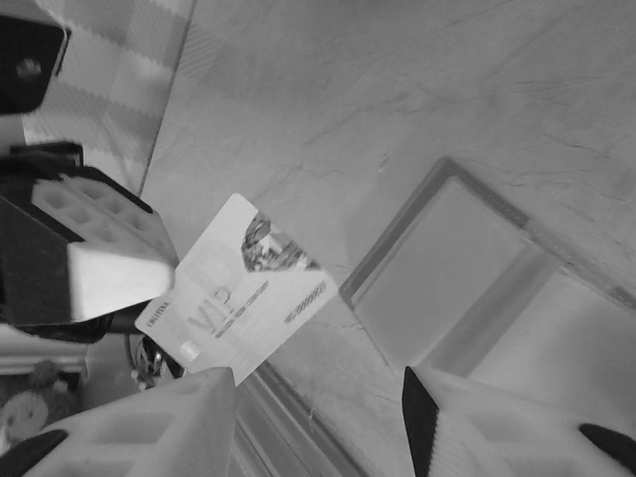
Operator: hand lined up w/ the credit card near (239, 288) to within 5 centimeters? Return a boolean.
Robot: True
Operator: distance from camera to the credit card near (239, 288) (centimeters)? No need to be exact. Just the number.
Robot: 16
